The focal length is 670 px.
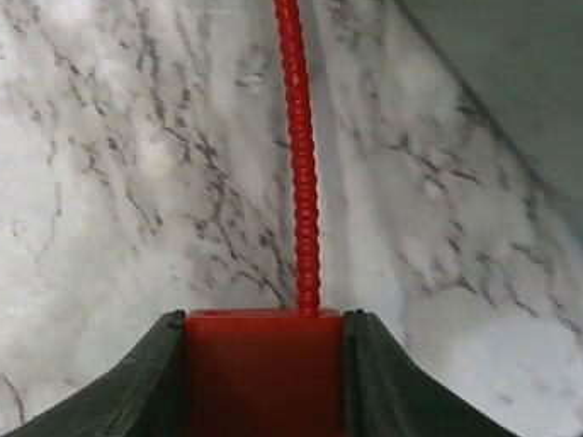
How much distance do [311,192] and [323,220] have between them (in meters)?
0.03

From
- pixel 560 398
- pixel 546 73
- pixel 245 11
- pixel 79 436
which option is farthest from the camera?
pixel 560 398

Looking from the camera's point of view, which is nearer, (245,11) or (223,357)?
(223,357)

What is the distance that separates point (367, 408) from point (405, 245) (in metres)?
0.08

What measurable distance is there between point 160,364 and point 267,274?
69 millimetres

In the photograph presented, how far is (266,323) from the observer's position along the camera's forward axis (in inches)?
5.26

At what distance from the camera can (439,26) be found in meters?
0.15

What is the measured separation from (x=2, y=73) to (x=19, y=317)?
60 millimetres

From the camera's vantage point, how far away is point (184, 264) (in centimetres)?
17.2

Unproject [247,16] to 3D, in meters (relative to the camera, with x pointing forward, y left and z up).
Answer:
(0.166, 0.011, 0.050)

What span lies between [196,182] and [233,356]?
0.177 feet

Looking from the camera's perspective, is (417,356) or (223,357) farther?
(417,356)

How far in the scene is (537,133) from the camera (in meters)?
0.15

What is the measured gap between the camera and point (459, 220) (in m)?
0.18

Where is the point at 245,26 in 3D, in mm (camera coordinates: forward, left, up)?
(166, 11, 47)

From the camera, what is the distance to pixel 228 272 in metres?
0.17

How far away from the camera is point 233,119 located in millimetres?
169

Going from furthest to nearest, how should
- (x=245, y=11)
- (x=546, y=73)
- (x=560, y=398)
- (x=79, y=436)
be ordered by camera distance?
(x=560, y=398) → (x=245, y=11) → (x=546, y=73) → (x=79, y=436)

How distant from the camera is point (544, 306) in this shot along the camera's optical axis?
0.614 feet

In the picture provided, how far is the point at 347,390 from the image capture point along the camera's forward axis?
132 mm

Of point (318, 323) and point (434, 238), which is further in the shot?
point (434, 238)

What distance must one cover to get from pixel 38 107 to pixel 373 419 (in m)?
0.11

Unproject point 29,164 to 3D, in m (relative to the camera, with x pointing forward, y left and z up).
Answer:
(0.164, 0.064, 0.013)
